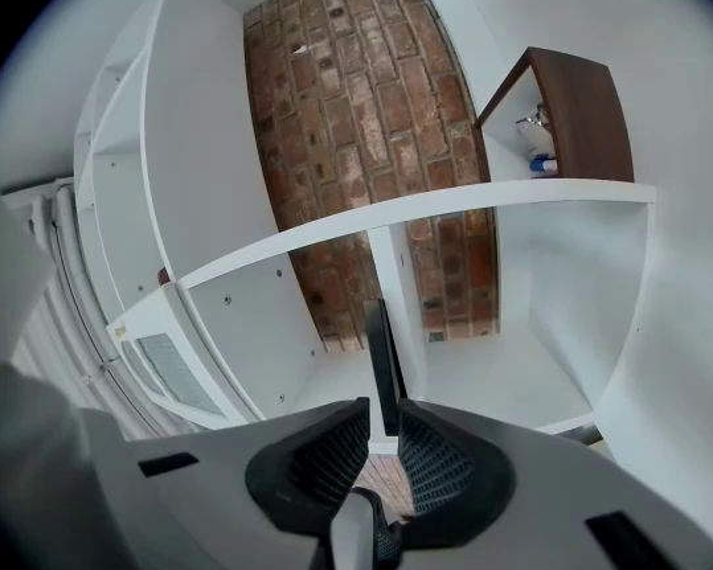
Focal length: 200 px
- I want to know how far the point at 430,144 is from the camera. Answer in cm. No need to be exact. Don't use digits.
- thirty-four centimetres
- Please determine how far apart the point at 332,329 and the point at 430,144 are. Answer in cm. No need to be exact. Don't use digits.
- fifty centimetres
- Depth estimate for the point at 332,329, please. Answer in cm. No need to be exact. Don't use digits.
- fifty-four centimetres
